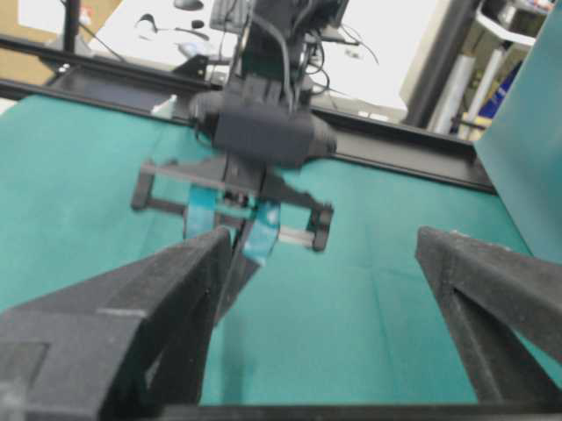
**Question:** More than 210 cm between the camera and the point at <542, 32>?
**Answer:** Nope.

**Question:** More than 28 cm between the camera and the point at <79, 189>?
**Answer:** Yep.

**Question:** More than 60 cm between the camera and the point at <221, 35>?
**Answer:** Yep.

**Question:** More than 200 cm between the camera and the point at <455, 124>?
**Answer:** Yep.

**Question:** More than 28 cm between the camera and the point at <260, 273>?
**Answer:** Yep.

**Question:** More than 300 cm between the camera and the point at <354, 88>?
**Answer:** Nope.

